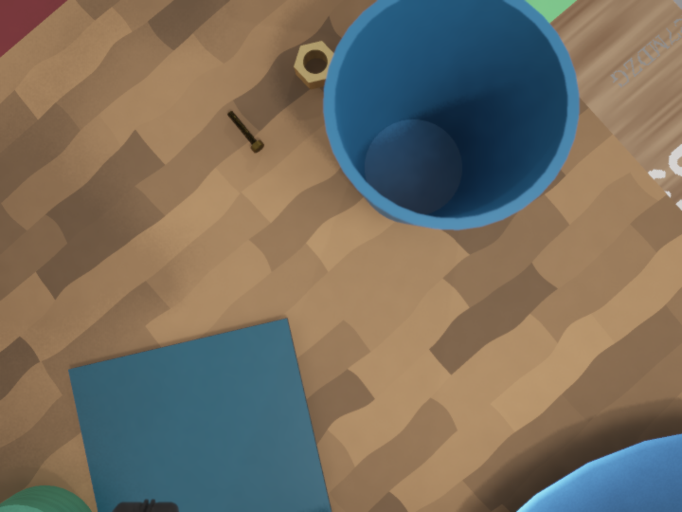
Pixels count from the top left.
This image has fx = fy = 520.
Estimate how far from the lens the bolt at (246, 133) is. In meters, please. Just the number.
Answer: 0.221
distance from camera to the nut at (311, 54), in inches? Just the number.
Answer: 8.7
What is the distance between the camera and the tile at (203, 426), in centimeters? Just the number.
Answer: 21.7
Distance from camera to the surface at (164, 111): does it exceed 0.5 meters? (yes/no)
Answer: No.
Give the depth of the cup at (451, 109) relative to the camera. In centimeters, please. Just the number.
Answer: 20.1
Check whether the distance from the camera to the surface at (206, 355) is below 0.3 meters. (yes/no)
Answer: Yes.
